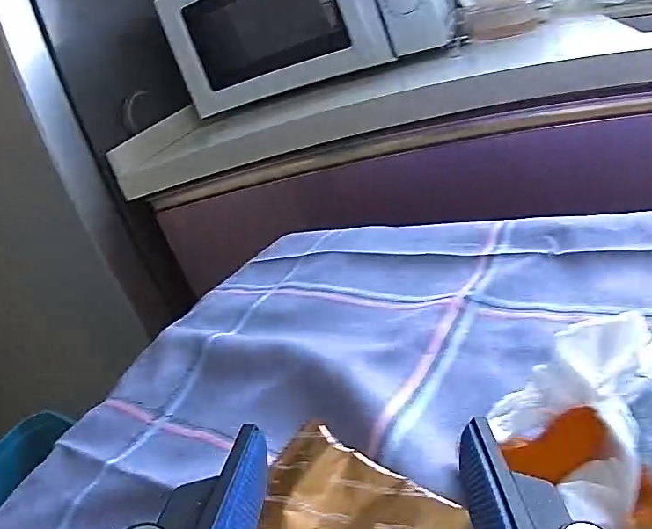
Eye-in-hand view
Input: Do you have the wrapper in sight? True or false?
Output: true
